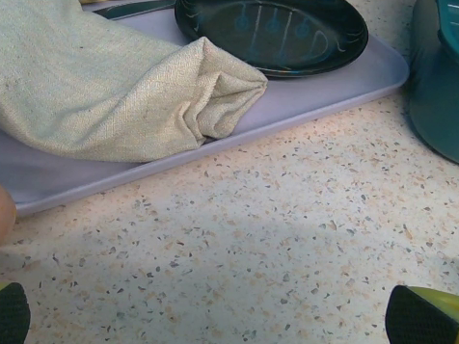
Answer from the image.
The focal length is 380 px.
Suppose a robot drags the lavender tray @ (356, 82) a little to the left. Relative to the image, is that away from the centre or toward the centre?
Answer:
toward the centre
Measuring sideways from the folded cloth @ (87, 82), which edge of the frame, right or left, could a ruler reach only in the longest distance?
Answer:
right
